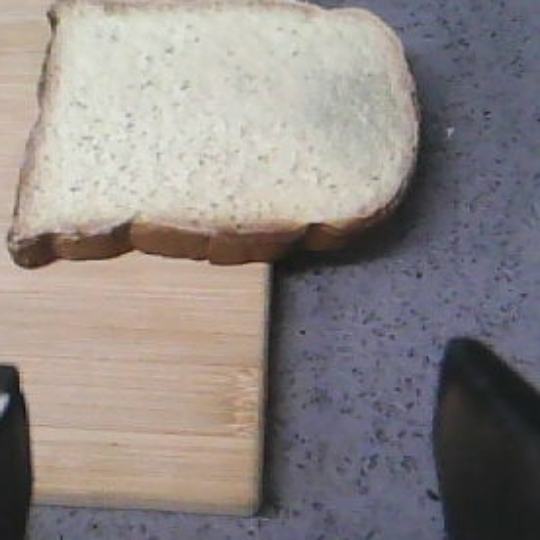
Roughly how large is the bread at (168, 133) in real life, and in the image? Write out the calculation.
Physical span ≈ 13.6 cm
Opposite edges: (31, 135), (418, 131)
Apparent span = sqrt((418 - 31)^2 + (135 - 131)^2) = 387 px
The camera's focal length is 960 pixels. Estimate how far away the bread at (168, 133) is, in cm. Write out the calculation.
Depth = focal length * physical span / apparent span = 960 * 13.6 / 387 = 33.7 cm
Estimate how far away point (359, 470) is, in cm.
30.2
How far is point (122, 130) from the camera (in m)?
0.342
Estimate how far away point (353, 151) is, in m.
0.331
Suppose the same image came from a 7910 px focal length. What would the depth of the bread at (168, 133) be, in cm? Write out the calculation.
Depth = focal length * physical span / apparent span = 7910 * 13.6 / 387 = 278.0 cm
